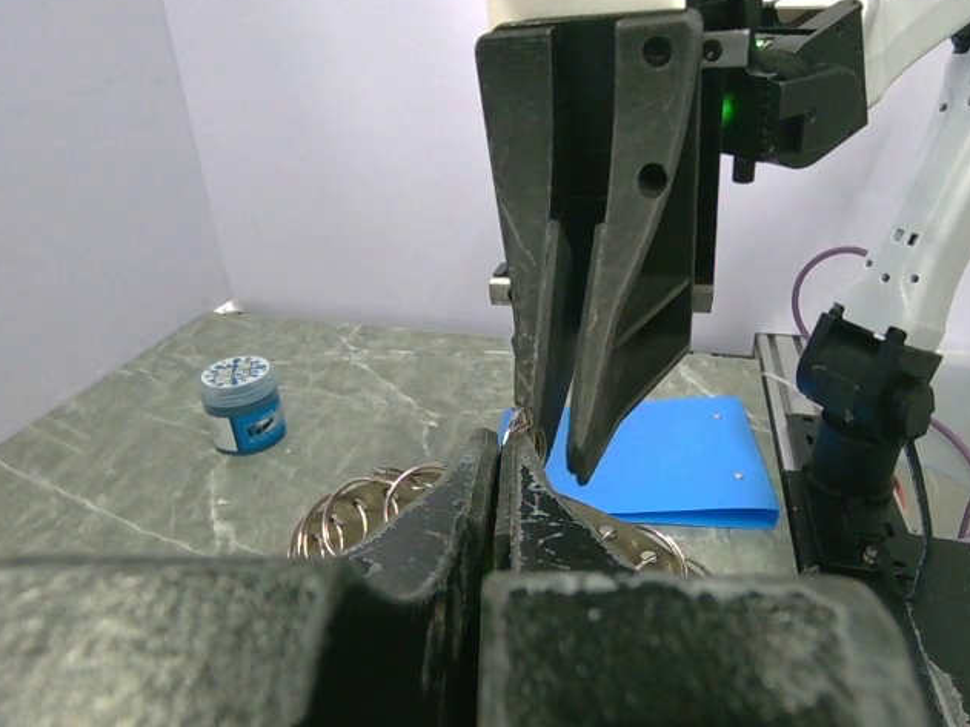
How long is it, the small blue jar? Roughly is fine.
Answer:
Somewhere around 3 inches.
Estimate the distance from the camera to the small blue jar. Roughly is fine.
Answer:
Looks like 23 inches.
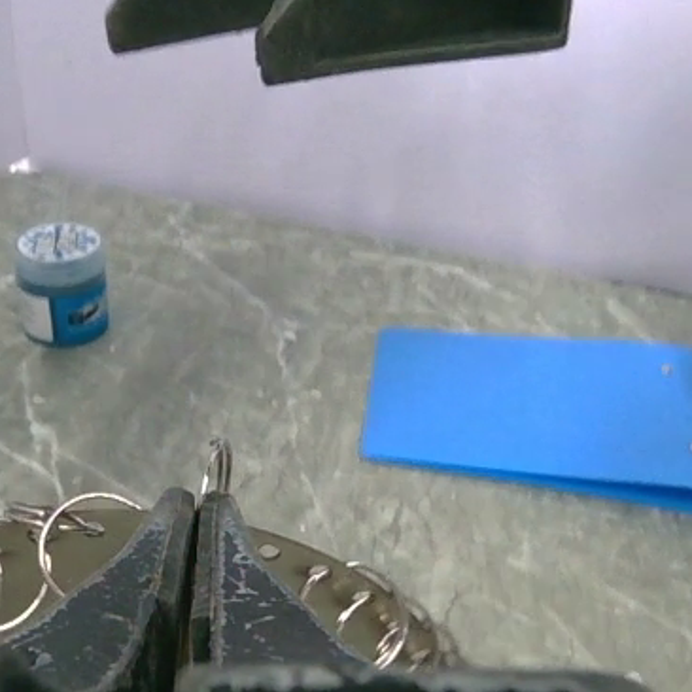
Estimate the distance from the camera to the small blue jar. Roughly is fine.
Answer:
Looks like 23 inches.
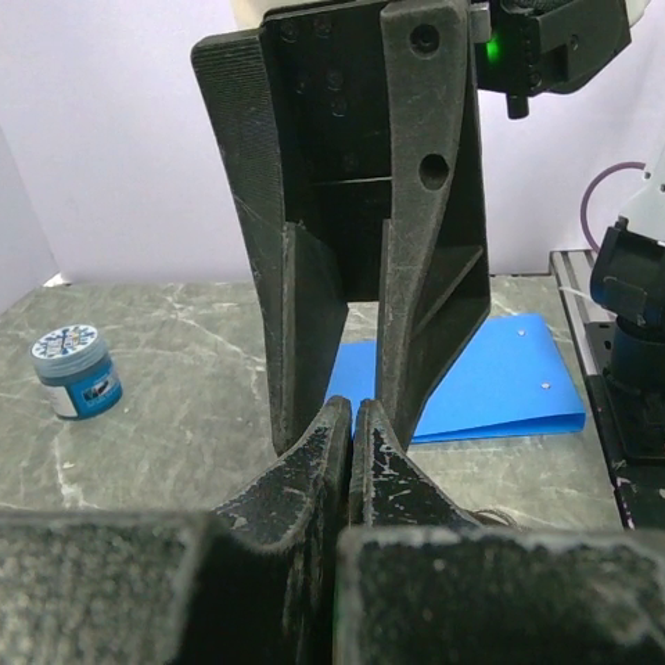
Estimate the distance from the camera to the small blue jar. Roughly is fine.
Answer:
Looks like 21 inches.
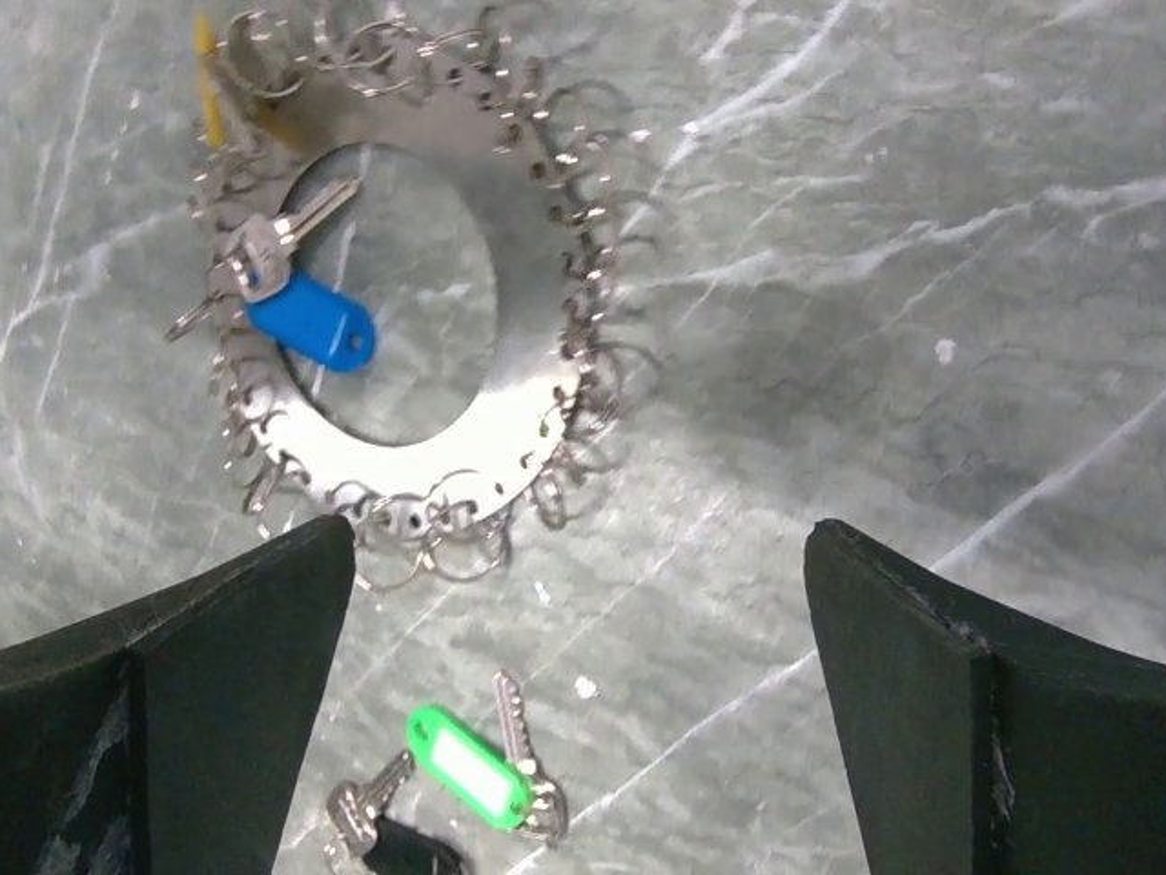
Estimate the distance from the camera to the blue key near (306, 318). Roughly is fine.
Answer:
Looks like 9 inches.
